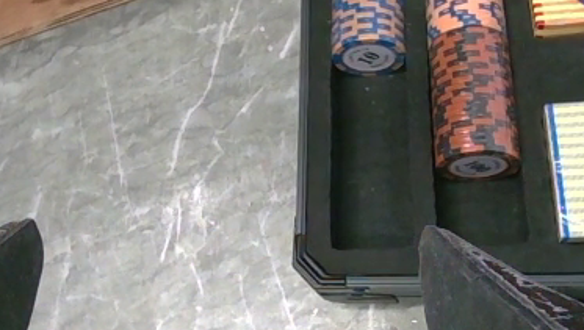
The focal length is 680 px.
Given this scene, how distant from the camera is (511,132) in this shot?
1.055 ft

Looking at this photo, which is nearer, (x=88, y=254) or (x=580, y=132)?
(x=580, y=132)

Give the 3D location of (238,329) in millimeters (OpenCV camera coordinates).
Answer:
(-32, 96, 395)

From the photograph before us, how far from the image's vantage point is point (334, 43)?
1.199 ft

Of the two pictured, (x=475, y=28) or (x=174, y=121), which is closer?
(x=475, y=28)

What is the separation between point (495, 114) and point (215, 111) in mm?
187

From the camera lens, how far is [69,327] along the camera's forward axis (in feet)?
1.368

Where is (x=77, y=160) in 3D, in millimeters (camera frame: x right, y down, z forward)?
(-145, -3, 450)

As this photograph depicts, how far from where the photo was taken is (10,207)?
45.1 cm

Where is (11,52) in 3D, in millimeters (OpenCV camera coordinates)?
(-208, -83, 488)

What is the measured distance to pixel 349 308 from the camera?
385mm

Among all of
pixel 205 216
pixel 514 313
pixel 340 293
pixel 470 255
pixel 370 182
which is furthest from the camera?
pixel 205 216

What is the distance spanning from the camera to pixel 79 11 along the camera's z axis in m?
0.473

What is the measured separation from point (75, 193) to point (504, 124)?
0.274 meters

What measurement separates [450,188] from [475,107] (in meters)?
0.047

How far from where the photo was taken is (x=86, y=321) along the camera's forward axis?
1.363 ft

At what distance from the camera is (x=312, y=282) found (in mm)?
330

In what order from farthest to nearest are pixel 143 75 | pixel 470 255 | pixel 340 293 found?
1. pixel 143 75
2. pixel 340 293
3. pixel 470 255

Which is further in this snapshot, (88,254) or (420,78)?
(88,254)

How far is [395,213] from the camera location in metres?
0.352

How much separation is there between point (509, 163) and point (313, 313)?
13.9cm

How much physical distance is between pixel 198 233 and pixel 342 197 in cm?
10.6

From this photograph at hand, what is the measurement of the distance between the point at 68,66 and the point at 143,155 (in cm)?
9.5
